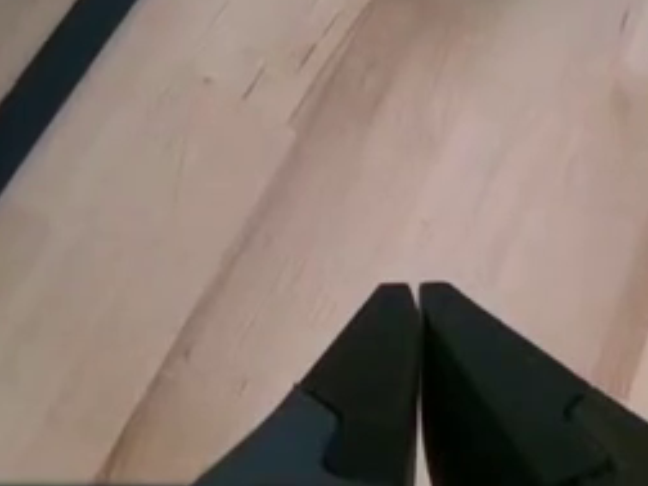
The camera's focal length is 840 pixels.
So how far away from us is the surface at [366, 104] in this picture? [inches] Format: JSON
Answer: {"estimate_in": 11.0}
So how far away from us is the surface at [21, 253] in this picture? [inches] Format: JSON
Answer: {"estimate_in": 9.6}
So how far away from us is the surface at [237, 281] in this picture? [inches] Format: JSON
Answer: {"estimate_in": 10.1}
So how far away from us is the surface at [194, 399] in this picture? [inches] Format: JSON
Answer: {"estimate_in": 9.7}
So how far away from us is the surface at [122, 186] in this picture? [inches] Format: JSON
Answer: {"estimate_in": 10.0}
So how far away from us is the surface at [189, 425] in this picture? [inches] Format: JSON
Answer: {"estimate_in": 9.6}
